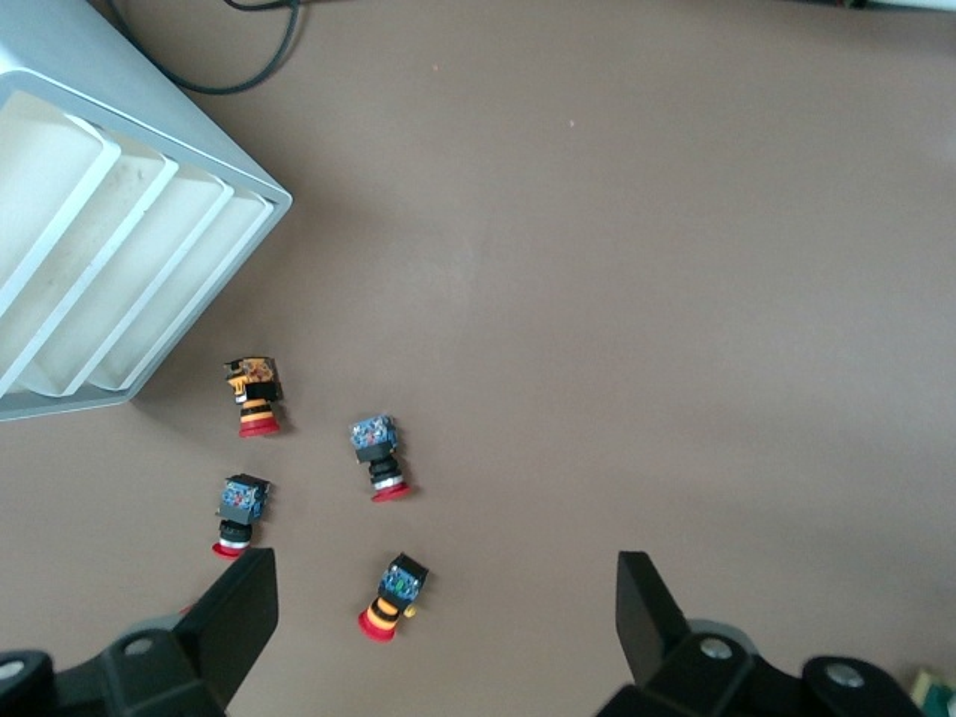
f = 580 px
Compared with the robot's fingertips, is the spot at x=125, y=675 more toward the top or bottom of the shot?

The spot at x=125, y=675 is closer to the bottom edge than the robot's fingertips.

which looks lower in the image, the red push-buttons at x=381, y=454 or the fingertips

In the image, the fingertips appear lower than the red push-buttons at x=381, y=454.

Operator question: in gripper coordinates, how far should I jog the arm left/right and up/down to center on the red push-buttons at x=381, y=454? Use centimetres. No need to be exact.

Shift 8 centimetres left and 5 centimetres down.

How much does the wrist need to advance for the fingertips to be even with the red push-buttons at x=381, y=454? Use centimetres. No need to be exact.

Close to 37 centimetres.

